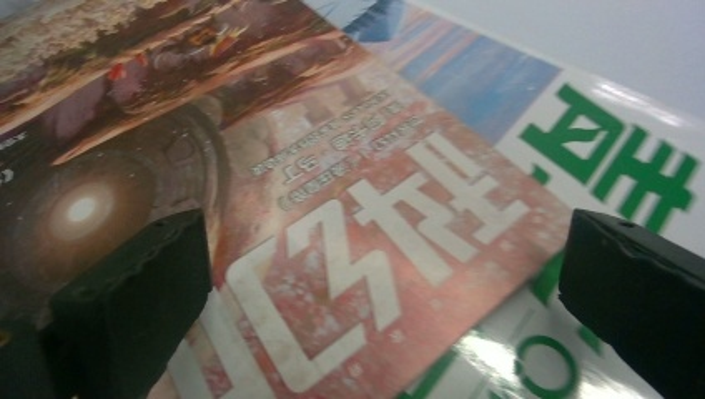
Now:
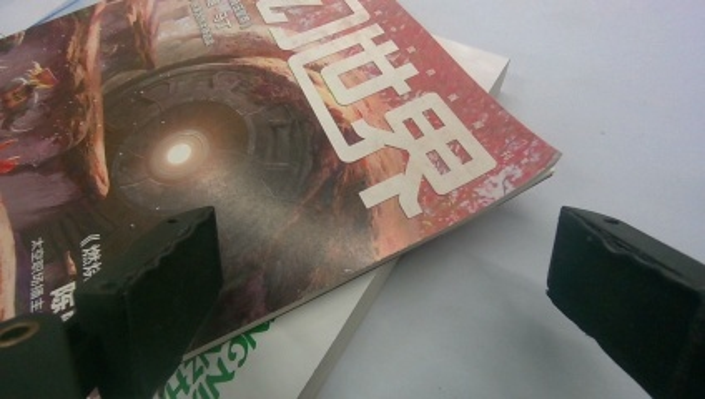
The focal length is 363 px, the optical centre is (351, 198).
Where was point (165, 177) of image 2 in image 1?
moved
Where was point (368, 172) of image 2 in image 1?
moved
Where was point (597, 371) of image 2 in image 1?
out of view
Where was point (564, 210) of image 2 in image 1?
on the gripper
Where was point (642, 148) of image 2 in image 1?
out of view
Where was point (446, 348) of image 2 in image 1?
out of view
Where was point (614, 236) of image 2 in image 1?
on the gripper
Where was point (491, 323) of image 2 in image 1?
out of view
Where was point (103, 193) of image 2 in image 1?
moved
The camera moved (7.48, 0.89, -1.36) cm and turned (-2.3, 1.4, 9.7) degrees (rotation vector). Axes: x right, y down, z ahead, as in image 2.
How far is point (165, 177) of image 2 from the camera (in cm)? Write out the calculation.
Same point in image 1: it moved, so can't triangulate
Depth ≈ 12.2 cm
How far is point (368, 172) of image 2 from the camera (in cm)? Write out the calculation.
Same point in image 1: it moved, so can't triangulate
Depth ≈ 11.4 cm
